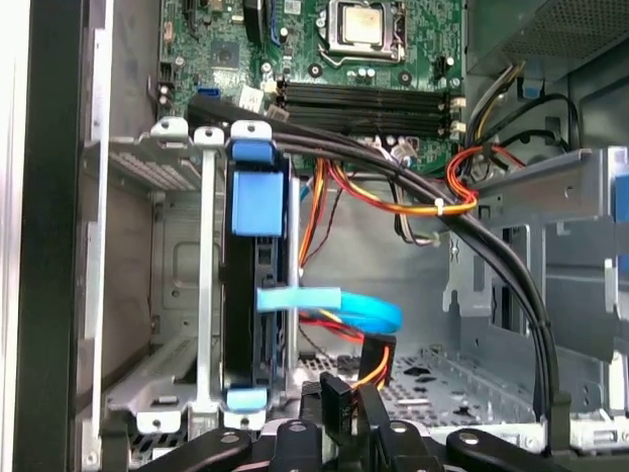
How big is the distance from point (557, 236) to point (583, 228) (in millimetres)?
19

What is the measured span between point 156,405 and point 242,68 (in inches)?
9.90

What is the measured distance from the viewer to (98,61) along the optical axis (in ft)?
0.518

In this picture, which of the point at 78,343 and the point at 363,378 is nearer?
the point at 78,343

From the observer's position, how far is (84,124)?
152 mm

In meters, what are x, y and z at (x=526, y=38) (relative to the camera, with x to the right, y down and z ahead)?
(0.155, -0.144, 0.290)

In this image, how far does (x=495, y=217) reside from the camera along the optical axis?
28.8cm

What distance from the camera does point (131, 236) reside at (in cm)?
26.6

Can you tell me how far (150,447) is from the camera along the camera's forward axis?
0.157 meters

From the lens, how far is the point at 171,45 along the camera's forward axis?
310 millimetres

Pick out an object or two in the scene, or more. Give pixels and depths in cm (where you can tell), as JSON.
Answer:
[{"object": "blue cable", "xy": [337, 307]}, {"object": "disk", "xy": [263, 344], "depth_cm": 17.6}]

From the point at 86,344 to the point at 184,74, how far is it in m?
0.230

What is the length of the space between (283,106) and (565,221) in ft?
0.684

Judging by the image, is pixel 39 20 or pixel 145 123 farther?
pixel 145 123

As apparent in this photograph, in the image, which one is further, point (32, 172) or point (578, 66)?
point (578, 66)

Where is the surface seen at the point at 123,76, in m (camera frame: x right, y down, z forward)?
(-0.113, -0.095, 0.237)

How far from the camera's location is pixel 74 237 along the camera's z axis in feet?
0.485

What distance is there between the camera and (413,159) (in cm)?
32.7
